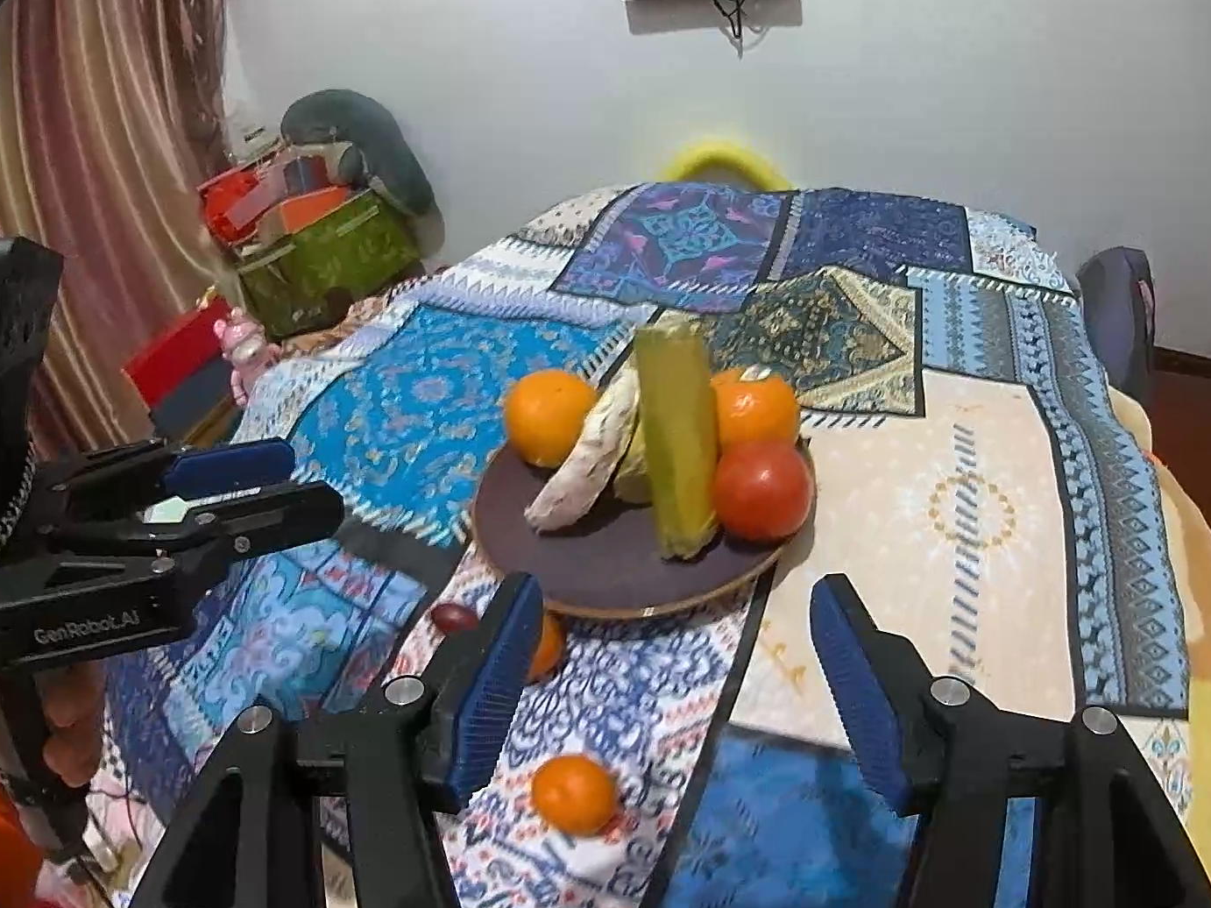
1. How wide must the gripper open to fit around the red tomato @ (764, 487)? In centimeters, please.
Something like 4.8 centimeters.
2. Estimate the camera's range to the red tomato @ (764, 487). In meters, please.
It's 0.245 meters away.
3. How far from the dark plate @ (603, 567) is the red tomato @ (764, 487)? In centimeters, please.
That's roughly 9.5 centimeters.
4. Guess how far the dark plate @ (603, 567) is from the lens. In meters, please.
0.277 meters from the camera.
